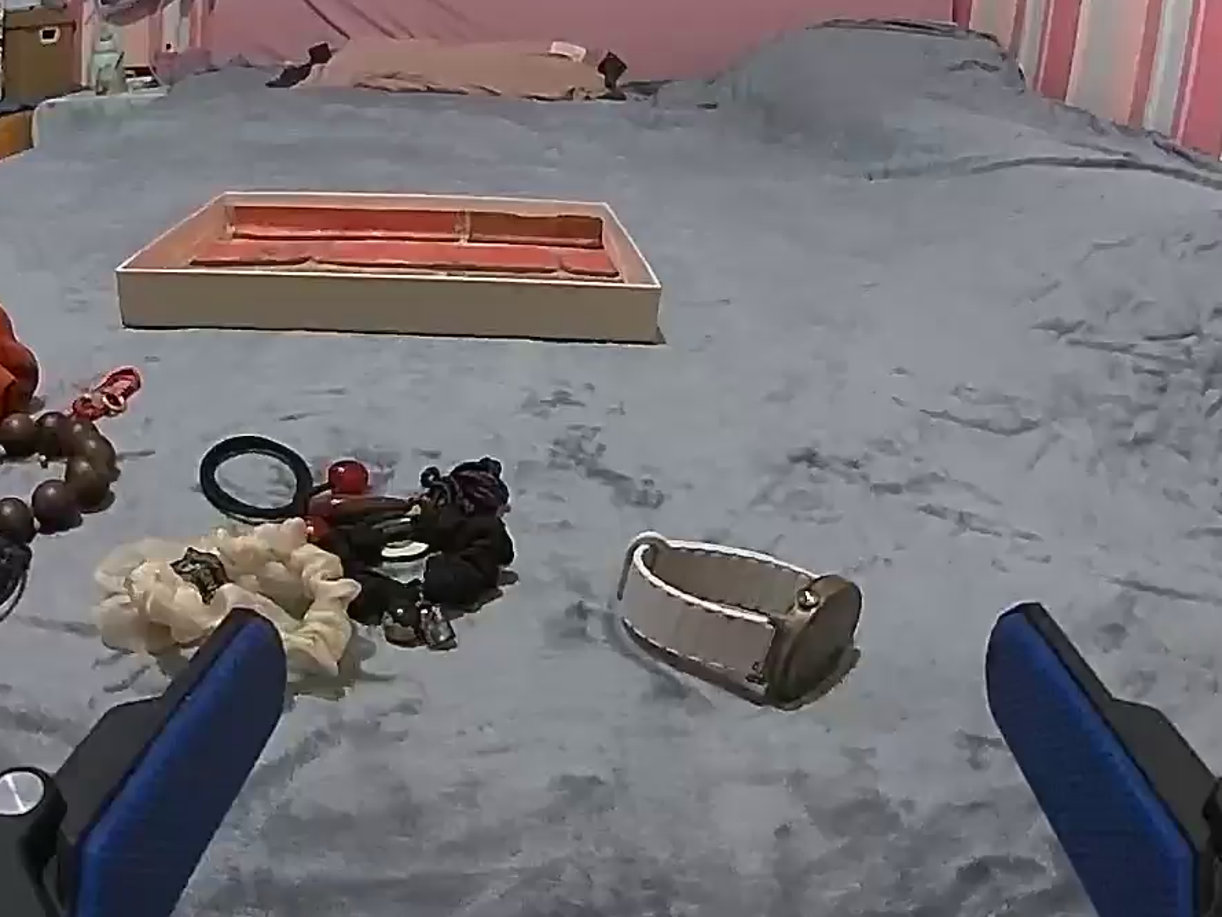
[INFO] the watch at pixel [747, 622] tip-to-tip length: 8.0 cm
